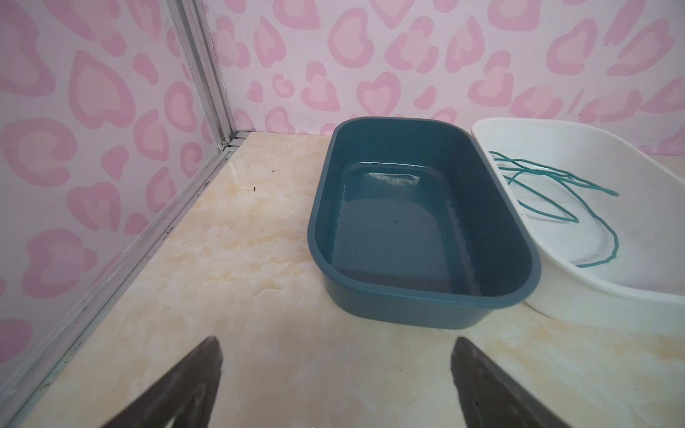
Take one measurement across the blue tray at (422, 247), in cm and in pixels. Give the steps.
Actual size: about 16.3 cm
Opposite edges: (312, 210), (527, 234)
Size in pixels = sqrt((527 - 312)^2 + (234 - 210)^2) = 216 px
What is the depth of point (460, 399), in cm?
8.7
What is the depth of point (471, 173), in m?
0.260
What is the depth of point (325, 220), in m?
0.224
